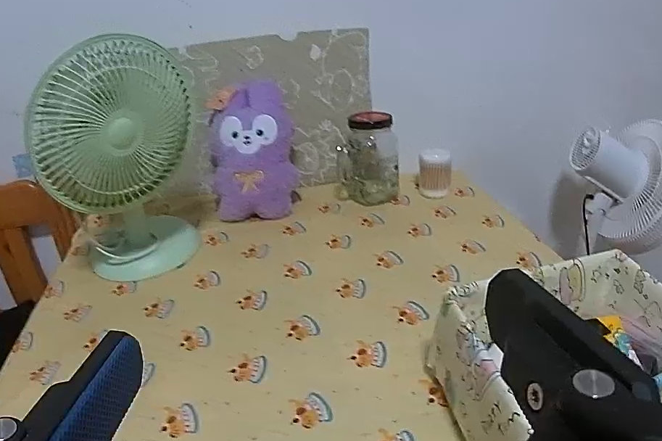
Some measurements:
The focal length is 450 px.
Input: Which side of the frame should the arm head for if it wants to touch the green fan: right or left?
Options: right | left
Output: left
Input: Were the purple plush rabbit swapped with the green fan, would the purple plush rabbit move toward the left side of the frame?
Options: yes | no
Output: yes
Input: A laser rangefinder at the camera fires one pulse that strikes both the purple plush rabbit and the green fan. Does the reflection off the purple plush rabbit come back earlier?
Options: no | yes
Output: no
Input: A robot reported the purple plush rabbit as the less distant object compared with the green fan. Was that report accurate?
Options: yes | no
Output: no
